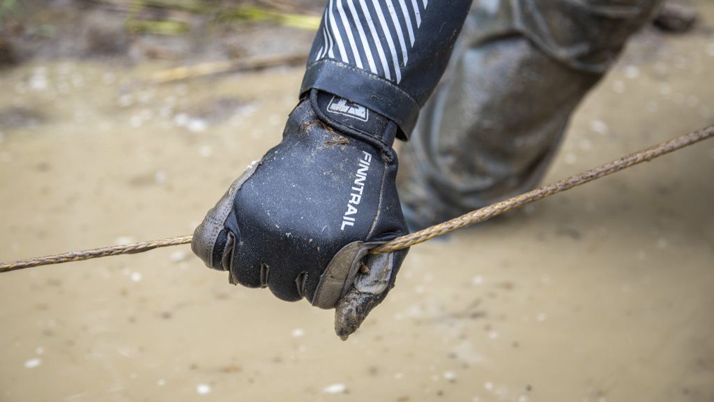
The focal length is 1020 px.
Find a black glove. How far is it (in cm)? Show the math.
Position in the image: (314, 213)
Edge pixels: (275, 293), (365, 109)
Apparent size = sqrt((365 - 275)^2 + (293 - 109)^2) = 205 px
True size: about 12.4 cm
Depth = focal length * true size / apparent size = 1020 * 12.4 / 205 = 61.7 cm
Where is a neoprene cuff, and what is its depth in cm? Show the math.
Position in the image: (364, 92)
Edge pixels: (308, 66), (418, 115)
Apparent size = sqrt((418 - 308)^2 + (115 - 66)^2) = 120 px
True size: about 7.4 cm
Depth = focal length * true size / apparent size = 1020 * 7.4 / 120 = 62.9 cm
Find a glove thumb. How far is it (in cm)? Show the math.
Position in the image: (365, 292)
Edge pixels: (337, 335), (392, 253)
Apparent size = sqrt((392 - 337)^2 + (335 - 253)^2) = 99 px
True size: about 5.9 cm
Depth = focal length * true size / apparent size = 1020 * 5.9 / 99 = 60.8 cm
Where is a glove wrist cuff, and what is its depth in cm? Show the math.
Position in the image: (355, 121)
Edge pixels: (308, 95), (393, 142)
Apparent size = sqrt((393 - 308)^2 + (142 - 95)^2) = 97 px
True size: about 6.0 cm
Depth = focal length * true size / apparent size = 1020 * 6.0 / 97 = 63.1 cm
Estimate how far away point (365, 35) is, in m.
0.63
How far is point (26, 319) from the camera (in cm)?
82.5
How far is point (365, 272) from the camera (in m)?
0.61
